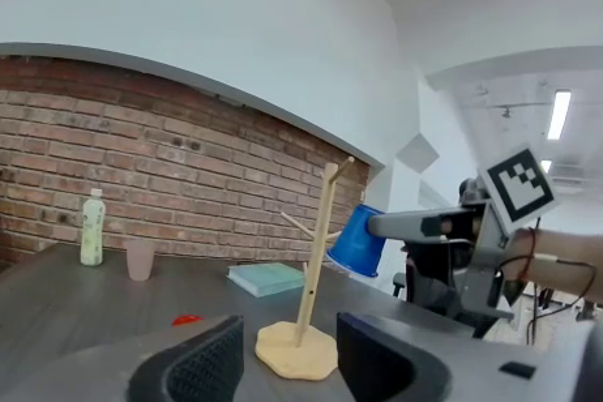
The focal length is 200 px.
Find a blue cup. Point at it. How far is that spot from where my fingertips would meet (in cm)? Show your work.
Where the fingertips would meet: at (302, 305), depth ~ 11.0 cm
Blue cup: at (356, 251), depth ~ 20.8 cm
Forward = object depth - fingertip depth = 20.8 - 11.0 = 9.8 cm
Right of the fingertips ~ 6.7 cm
Down from the fingertips ~ -1.4 cm
Distance = sqrt(forward**2 + right**2 + down**2) = sqrt(9.8**2 + 6.7**2 + (-1.4)**2) = 12.0 cm
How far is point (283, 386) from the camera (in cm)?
23.2
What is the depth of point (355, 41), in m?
0.952
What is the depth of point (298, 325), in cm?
32.1
